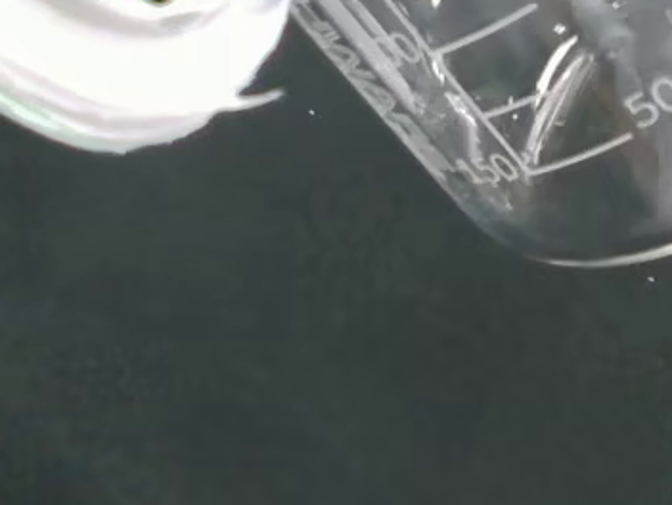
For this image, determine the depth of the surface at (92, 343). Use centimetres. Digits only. 27.3
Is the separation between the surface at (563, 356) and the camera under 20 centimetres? Nope
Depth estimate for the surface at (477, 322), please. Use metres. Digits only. 0.330
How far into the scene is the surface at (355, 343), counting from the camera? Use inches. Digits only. 12.1
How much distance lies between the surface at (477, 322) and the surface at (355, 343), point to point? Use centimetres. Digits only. 4.2
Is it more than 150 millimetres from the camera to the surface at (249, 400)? Yep
